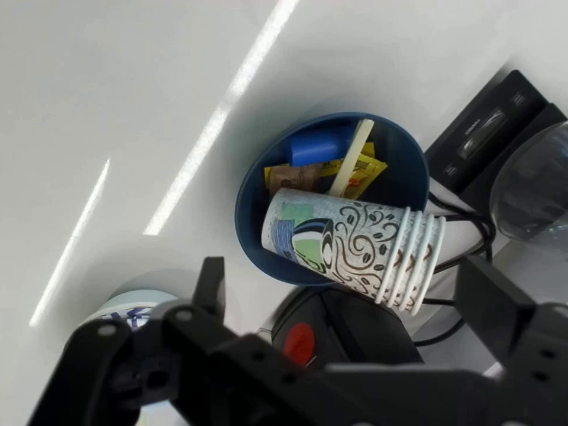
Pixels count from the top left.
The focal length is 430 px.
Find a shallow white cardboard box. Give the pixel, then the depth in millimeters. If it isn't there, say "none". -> none
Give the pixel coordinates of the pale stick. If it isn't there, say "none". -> (x=352, y=158)
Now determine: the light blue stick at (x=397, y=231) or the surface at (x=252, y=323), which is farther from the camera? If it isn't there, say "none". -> none
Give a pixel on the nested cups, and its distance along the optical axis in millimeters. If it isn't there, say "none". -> (x=353, y=242), 351mm
